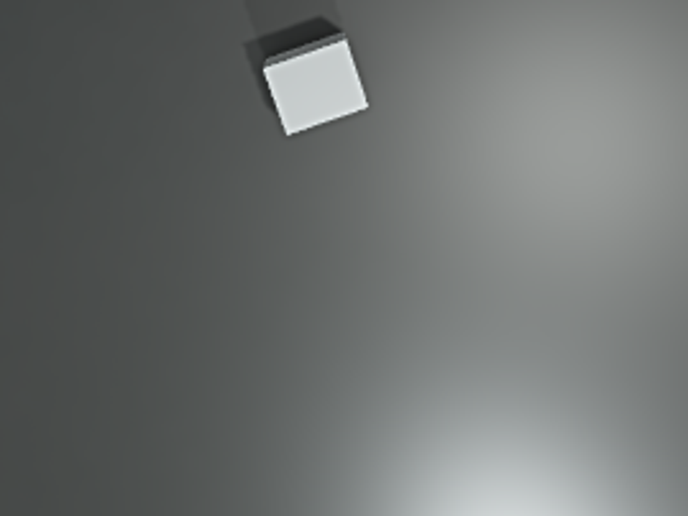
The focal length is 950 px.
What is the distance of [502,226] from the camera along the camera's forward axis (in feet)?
1.335

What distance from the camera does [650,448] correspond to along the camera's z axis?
44.7 centimetres

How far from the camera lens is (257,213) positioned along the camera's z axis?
0.401 metres

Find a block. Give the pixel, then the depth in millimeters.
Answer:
(315, 83), 357 millimeters

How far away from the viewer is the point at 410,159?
1.299 ft

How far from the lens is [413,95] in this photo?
387 millimetres

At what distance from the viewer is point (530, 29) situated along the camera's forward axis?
380mm

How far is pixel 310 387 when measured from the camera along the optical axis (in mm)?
430

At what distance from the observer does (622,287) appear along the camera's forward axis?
1.373 feet
